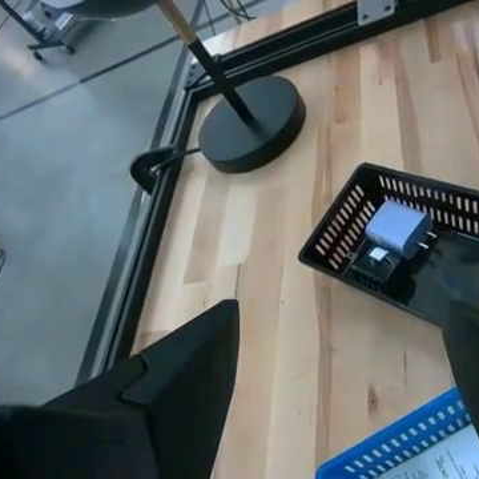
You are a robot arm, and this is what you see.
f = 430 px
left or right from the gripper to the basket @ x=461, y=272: Right
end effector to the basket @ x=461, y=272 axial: 23 centimetres
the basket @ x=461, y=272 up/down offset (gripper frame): Down 9 centimetres
